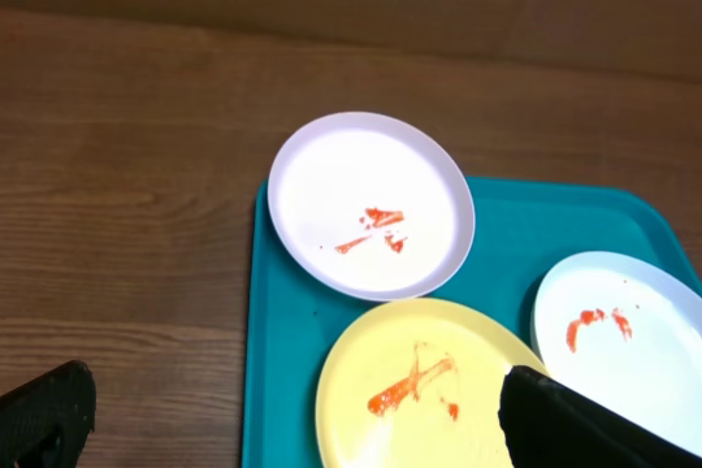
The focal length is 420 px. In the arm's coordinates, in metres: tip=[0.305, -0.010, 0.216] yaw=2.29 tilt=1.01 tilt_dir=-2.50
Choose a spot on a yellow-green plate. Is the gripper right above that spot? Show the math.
Yellow-green plate: at (427, 377)
Going straight down, the gripper lands at: (252, 455)
Offset right in the picture ≈ 0.128 m
Offset up in the picture ≈ 0.055 m
Picture right, in the arm's axes = (cos(yaw), sin(yaw)) = (cos(2.29), sin(2.29)) = (-0.659, 0.752)
Picture up, in the arm's axes = (-sin(yaw), cos(yaw)) = (-0.752, -0.659)
Move = offset right × picture right + offset up × picture up = 0.128 × (-0.659, 0.752) + 0.055 × (-0.752, -0.659) = (-0.126, 0.060) m
Goal = tip + move = (0.305, -0.010) + (-0.126, 0.060) = (0.179, 0.050) m
Distance to move = √((-0.126)² + 0.060²) = 0.140 m
Lined up (within 0.02 m)? 0.140 ≥ 0.02, so no
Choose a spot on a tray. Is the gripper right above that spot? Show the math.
Tray: at (285, 339)
Going straight down, the gripper lands at: (252, 455)
Offset right in the picture ≈ 0.021 m
Offset up in the picture ≈ 0.081 m
Picture right, in the arm's axes = (cos(yaw), sin(yaw)) = (cos(2.29), sin(2.29)) = (-0.659, 0.752)
Picture up, in the arm's axes = (-sin(yaw), cos(yaw)) = (-0.752, -0.659)
Move = offset right × picture right + offset up × picture up = 0.021 × (-0.659, 0.752) + 0.081 × (-0.752, -0.659) = (-0.075, -0.038) m
Goal = tip + move = (0.305, -0.010) + (-0.075, -0.038) = (0.230, -0.048) m
Distance to move = √((-0.075)² + (-0.038)²) = 0.084 m
Lined up (within 0.02 m)? 0.084 ≥ 0.02, so no
